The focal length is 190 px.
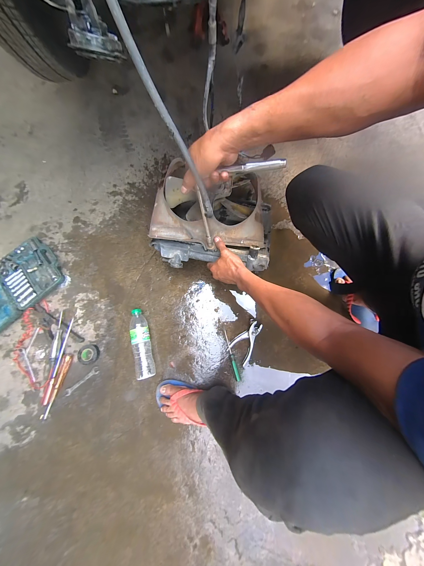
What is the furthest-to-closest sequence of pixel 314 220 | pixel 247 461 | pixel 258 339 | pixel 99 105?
pixel 99 105, pixel 258 339, pixel 314 220, pixel 247 461

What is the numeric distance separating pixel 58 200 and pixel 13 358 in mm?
614

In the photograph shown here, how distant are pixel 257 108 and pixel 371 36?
0.132 metres

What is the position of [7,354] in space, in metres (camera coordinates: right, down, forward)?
(-0.701, 0.245, 0.655)

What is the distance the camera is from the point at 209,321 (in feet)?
2.197

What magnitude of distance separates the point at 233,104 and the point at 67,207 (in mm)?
904

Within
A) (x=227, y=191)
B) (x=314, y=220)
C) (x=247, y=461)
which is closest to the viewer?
(x=247, y=461)

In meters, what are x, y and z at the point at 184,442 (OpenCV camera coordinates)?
(-0.084, 0.483, 0.579)

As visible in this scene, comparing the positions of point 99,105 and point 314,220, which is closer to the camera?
point 314,220

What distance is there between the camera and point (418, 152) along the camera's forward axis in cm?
74.2

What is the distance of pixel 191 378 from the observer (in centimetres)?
62.4

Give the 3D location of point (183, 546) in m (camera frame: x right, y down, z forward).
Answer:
(-0.077, 0.714, 0.517)

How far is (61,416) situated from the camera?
0.605m

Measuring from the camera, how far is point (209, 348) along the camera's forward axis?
64.5cm

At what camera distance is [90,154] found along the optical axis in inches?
32.92

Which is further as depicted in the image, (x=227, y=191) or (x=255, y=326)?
(x=255, y=326)

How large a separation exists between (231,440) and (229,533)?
0.566 meters

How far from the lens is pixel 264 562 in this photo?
1.643 feet

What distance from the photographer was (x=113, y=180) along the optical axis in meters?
0.806

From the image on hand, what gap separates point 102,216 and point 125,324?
44.7cm

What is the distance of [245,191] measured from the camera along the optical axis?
71.2 centimetres

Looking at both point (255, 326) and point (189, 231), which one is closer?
point (189, 231)

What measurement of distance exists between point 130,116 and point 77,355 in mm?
1017
